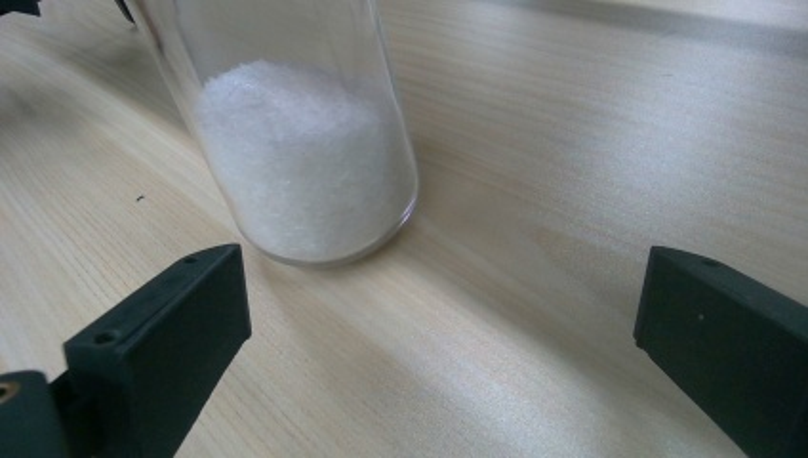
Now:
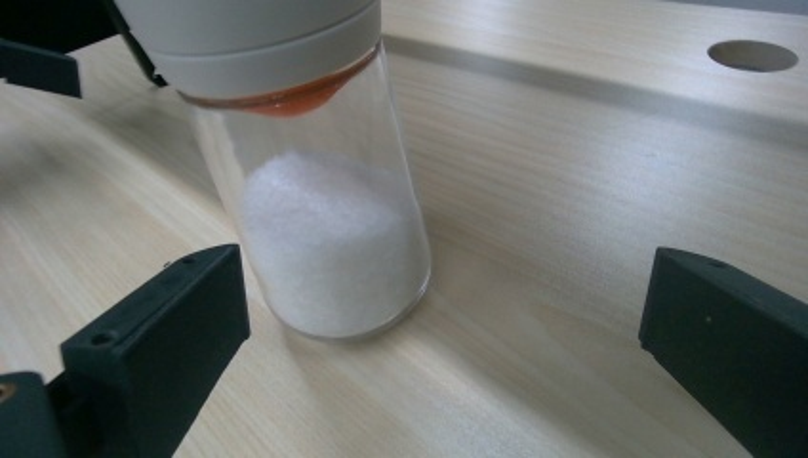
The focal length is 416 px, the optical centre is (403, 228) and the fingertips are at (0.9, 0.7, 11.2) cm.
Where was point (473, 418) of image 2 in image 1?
[462, 345]
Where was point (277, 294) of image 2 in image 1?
[243, 209]
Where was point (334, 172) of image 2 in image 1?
[304, 73]
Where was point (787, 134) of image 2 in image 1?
out of view
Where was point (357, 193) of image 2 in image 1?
[329, 92]
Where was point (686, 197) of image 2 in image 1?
[709, 117]
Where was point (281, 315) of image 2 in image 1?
[250, 236]
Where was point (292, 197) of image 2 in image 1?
[254, 94]
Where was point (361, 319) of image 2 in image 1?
[338, 239]
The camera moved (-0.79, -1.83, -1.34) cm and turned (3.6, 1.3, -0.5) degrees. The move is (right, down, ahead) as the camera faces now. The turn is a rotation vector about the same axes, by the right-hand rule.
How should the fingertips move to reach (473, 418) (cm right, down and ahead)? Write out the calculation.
Same point in image 1: (462, 345)
Lens distortion: small
Without the rotation = (462, 345) rotated by (-3.6, -1.3, 0.5) degrees = (452, 374)
Shift in y = 374 - 418 = -44 px
Pixels from centre = 374 - 228 = 146 px
Depth = (focal length * move down - pixels from centre * move ahead) / shift = (416 * (-1.83) - 146 * (-1.34)) / (-44) = (-761.28 - (-195.64)) / (-44) = -565.64 / (-44) = 12.9 cm
Right of the camera = (x - centre x) * depth / focal length = (473 - 403) * 12.9 / 416 = 2.2 cm
Down from the camera = (y - centre y) * depth / focal length = (418 - 228) * 12.9 / 416 = 5.9 cm
Offset = (right, down, depth) - fingertips = (2.2, 5.9, 12.9) - (0.9, 0.7, 11.2) = (1.3, 5.2, 1.7) cm
Between the fingers? no
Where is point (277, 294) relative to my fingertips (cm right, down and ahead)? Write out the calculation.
Same point in image 1: (243, 209)
Lens distortion: small
Without the rotation = (243, 209) rotated by (-3.6, -1.3, 0.5) degrees = (232, 234)
Shift in y = 234 - 294 = -60 px
Pixels from centre = 234 - 228 = 6 px
Depth = (focal length * move down - pixels from centre * move ahead) / shift = (416 * (-1.83) - 6 * (-1.34)) / (-60) = (-761.28 - (-8.04)) / (-60) = -753.24 / (-60) = 12.6 cm
Right of the camera = (x - centre x) * depth / focal length = (277 - 403) * 12.6 / 416 = -3.8 cm
Down from the camera = (y - centre y) * depth / focal length = (294 - 228) * 12.6 / 416 = 2.0 cm
Offset = (right, down, depth) - fingertips = (-3.8, 2.0, 12.6) - (0.9, 0.7, 11.2) = (-4.7, 1.3, 1.4) cm
Between the fingers? maybe
